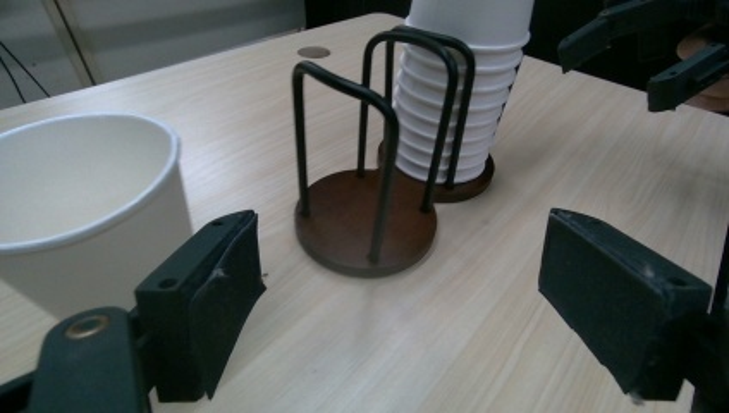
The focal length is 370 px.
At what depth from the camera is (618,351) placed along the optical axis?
7.1 cm

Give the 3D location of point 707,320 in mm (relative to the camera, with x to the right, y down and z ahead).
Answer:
(57, 19, 61)

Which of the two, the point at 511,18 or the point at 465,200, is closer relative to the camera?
the point at 511,18

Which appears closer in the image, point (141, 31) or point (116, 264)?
point (116, 264)

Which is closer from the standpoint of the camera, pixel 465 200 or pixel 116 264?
pixel 116 264

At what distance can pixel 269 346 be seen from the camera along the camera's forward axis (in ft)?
0.70

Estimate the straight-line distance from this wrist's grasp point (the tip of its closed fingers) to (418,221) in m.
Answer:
0.17

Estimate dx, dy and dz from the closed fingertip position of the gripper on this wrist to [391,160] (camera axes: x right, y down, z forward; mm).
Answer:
(4, -30, 74)

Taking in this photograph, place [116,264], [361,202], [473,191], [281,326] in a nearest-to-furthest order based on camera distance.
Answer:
[116,264], [281,326], [361,202], [473,191]

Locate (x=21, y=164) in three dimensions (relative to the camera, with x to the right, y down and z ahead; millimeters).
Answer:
(-155, -19, 168)

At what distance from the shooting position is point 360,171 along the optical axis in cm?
31.0

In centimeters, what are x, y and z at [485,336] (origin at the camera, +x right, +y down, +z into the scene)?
(7.3, 7.9, 22.6)

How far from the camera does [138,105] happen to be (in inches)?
15.88

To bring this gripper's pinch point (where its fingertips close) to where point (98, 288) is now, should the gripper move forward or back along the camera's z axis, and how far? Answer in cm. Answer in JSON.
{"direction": "forward", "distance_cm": 3.2}

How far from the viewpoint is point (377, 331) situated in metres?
0.22

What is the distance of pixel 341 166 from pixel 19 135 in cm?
22.3

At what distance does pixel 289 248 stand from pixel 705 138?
0.48 meters

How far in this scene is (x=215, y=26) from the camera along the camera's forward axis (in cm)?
150.2

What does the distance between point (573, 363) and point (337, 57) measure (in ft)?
1.55

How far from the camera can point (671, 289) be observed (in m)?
0.06

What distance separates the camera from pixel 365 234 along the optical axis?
26.6 centimetres

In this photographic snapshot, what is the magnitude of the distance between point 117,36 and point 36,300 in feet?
4.87

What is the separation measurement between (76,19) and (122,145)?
139.0 centimetres

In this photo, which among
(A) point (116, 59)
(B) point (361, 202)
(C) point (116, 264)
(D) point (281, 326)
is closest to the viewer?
(C) point (116, 264)

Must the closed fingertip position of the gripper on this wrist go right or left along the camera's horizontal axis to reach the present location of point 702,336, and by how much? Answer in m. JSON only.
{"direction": "right", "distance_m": 0.046}

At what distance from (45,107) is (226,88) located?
0.18 meters

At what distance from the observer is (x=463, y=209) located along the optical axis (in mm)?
310
